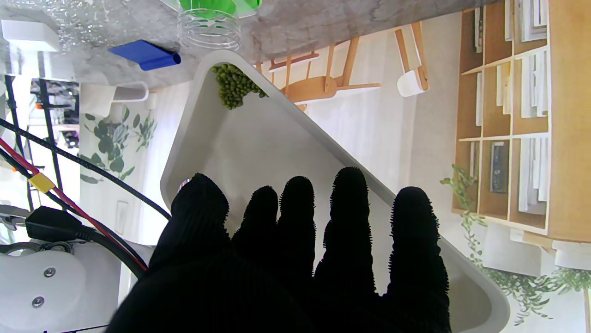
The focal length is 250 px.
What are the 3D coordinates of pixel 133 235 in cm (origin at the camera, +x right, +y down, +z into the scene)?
(-59.7, 25.0, 96.6)

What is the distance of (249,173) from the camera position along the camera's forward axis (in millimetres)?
259

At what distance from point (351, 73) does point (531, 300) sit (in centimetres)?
47.6

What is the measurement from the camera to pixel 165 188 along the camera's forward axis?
11.94 inches

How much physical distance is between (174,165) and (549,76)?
51.8 centimetres

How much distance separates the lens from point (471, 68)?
40.7cm

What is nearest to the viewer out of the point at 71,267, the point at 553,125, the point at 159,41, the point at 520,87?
the point at 71,267

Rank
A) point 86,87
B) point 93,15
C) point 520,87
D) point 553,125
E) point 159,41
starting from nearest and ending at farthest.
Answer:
1. point 553,125
2. point 520,87
3. point 93,15
4. point 159,41
5. point 86,87

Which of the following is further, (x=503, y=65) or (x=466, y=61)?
(x=466, y=61)

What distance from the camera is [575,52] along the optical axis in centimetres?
33.8

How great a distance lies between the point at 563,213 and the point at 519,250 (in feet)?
0.23

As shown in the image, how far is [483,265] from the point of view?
1.215 feet

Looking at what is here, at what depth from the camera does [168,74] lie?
2.482 feet

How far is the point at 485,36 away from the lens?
15.83 inches

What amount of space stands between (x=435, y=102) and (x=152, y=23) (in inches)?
20.10

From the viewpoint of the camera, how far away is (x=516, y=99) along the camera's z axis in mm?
366

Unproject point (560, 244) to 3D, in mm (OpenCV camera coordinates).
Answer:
(360, 98, 327)

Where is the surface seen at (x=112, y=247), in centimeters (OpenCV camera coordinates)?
(-16.3, 7.1, 23.2)

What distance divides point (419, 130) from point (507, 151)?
0.406 feet

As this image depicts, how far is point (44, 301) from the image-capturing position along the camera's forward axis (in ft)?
0.60

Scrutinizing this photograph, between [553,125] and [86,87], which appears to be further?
[86,87]

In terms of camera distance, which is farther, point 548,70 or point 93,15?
point 93,15

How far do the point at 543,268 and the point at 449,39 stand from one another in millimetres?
379
